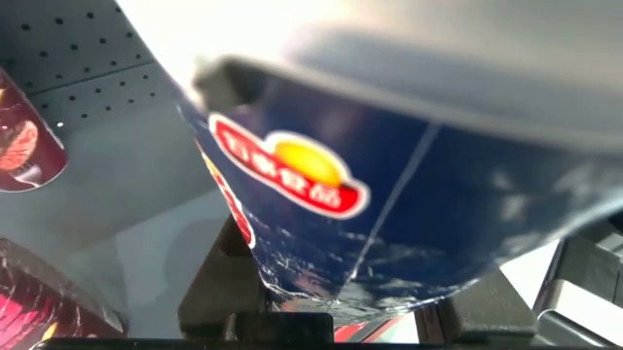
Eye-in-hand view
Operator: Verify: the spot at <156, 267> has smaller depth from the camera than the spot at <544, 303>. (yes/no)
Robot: Yes
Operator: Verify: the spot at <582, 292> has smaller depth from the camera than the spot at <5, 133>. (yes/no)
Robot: No
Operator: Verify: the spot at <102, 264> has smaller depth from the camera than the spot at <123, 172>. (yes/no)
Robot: Yes
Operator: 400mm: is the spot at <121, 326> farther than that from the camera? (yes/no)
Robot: No
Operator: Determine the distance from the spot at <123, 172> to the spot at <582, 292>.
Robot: 586mm
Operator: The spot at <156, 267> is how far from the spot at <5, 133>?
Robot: 159mm
